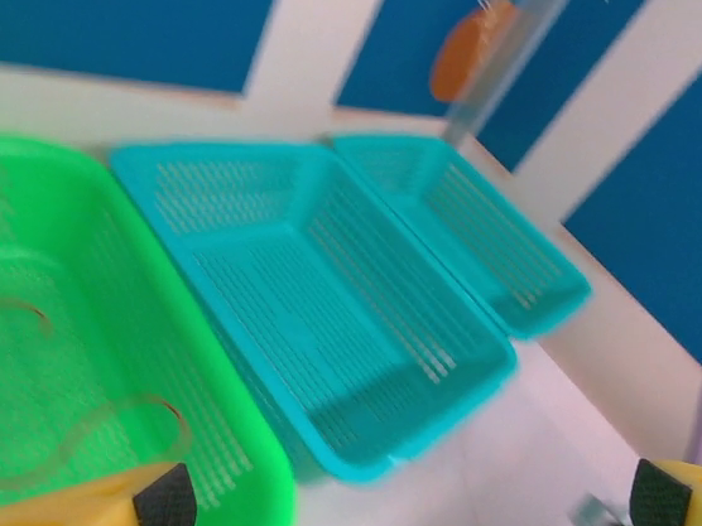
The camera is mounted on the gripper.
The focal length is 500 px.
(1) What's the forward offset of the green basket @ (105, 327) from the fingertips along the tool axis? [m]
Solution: Close to 0.274 m.
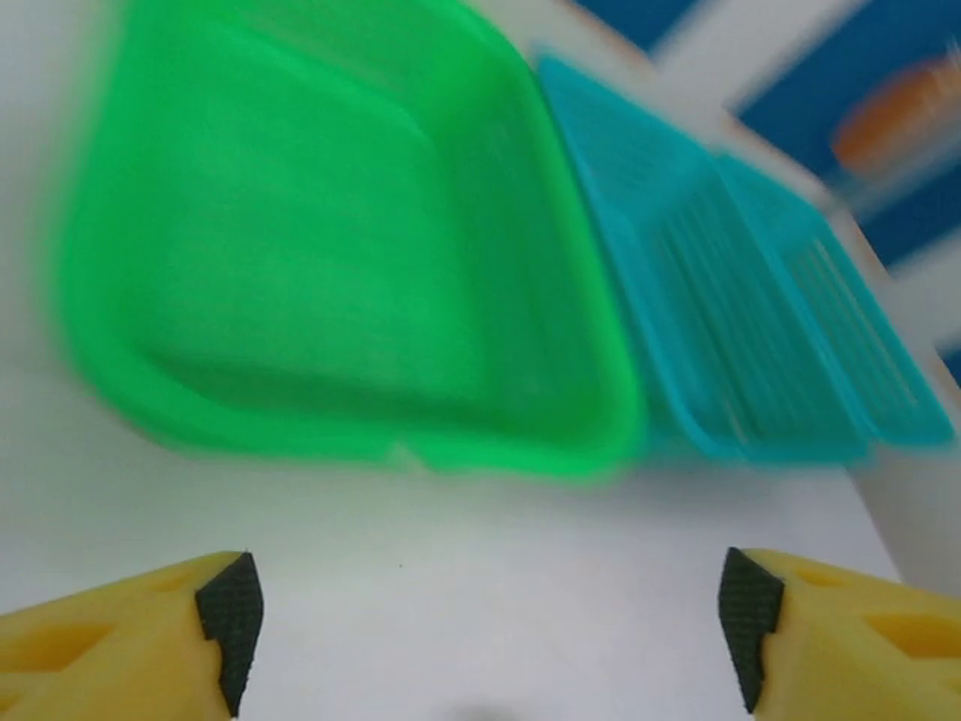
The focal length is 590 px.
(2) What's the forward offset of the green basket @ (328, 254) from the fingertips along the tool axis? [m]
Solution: Close to 0.279 m.
